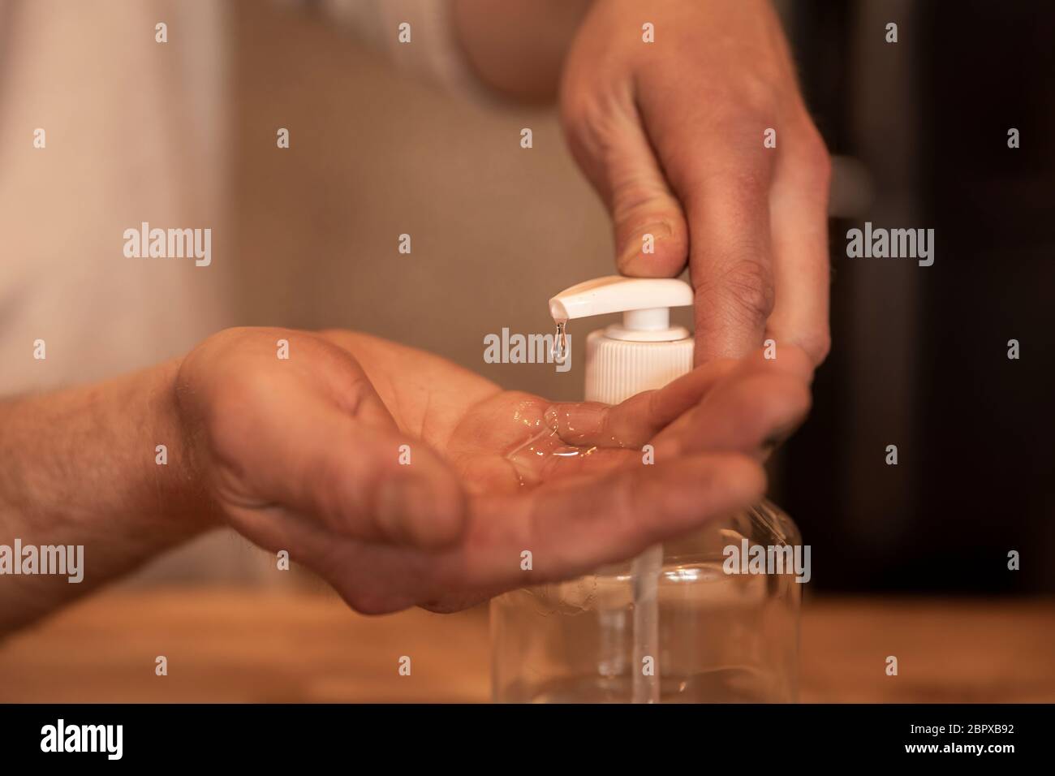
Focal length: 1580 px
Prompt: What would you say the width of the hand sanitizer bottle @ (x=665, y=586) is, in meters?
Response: 0.082

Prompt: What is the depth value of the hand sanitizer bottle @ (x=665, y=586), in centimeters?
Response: 42.7

